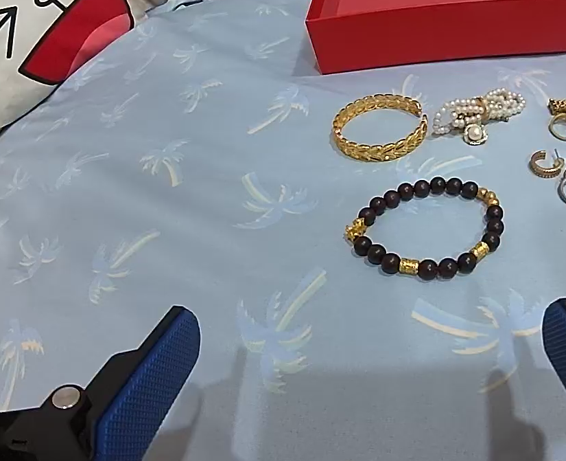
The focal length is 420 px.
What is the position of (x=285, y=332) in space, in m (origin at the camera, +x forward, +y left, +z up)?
(0.167, 0.000, -0.041)

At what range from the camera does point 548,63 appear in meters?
0.246

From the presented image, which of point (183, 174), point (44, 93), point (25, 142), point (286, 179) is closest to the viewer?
point (286, 179)

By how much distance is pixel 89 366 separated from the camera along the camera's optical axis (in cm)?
17.9

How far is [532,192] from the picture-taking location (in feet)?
0.580

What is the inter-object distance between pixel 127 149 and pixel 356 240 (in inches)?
8.23

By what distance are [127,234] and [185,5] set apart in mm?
485

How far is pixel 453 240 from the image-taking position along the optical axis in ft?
0.569

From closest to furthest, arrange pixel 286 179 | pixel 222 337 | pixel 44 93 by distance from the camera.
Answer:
pixel 222 337 → pixel 286 179 → pixel 44 93

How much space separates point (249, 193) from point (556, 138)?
17.7 cm

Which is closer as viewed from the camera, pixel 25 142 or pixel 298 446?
pixel 298 446

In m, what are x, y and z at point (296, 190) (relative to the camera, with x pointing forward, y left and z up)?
(0.224, -0.007, 0.021)

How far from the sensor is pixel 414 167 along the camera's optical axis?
21.2cm

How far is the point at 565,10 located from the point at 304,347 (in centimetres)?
27.8

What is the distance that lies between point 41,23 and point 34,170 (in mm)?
234

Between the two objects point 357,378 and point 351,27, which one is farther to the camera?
point 351,27

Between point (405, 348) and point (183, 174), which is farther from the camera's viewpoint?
point (183, 174)

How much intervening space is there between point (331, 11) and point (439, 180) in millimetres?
247

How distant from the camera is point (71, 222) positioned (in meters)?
0.261

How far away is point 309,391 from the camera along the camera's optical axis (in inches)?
5.78

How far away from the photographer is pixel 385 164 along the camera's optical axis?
22.0 centimetres

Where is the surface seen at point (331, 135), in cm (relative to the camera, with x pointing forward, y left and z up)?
(25.2, -2.9, 5.8)

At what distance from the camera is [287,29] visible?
389mm
